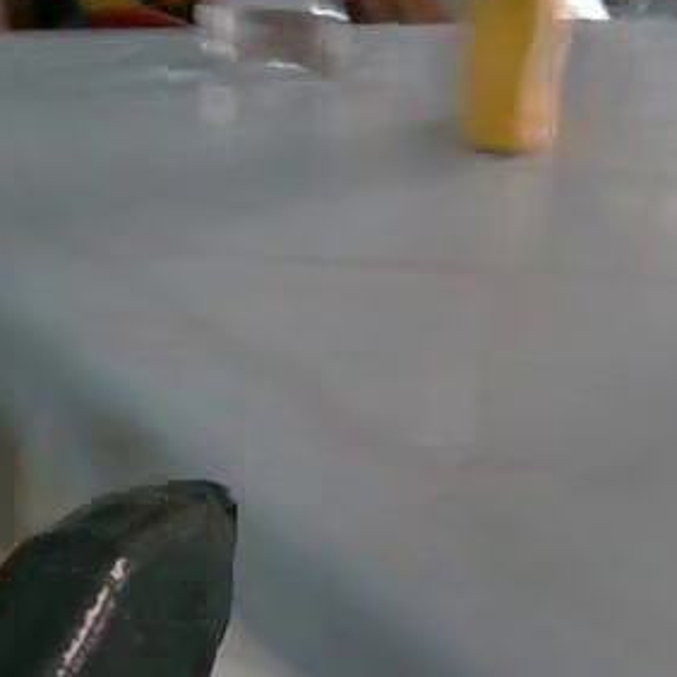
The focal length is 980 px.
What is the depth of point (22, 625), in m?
0.068
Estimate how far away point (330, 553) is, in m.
0.192
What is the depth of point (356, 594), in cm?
18.6
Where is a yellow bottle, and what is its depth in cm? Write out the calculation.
Position in the image: (510, 99)
Opposite edges: (466, 16), (557, 23)
Span in the image = sqrt((557 - 466)**2 + (23 - 16)**2) = 91 px
True span ~ 4.0 cm
Distance = focal length * true span / span in the image = 980 * 4.0 / 91 = 43.1 cm
